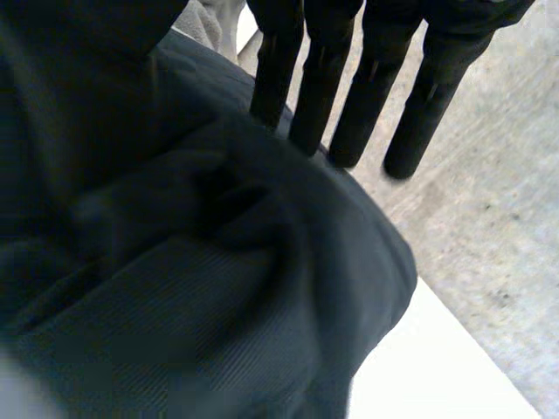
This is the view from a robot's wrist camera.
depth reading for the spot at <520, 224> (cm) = 50.4
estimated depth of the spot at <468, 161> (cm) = 55.7
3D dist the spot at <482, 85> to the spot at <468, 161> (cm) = 12.8
